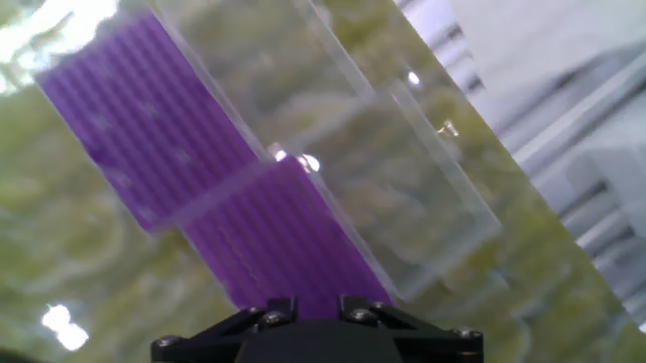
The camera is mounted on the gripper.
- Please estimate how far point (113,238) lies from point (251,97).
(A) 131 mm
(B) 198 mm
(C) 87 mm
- (A)
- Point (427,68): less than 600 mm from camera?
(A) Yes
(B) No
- (A)
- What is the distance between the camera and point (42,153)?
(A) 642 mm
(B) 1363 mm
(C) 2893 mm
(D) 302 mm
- (D)
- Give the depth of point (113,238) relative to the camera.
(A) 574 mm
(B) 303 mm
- (B)
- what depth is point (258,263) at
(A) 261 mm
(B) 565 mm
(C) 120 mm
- (A)
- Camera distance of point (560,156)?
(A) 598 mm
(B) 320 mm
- (B)
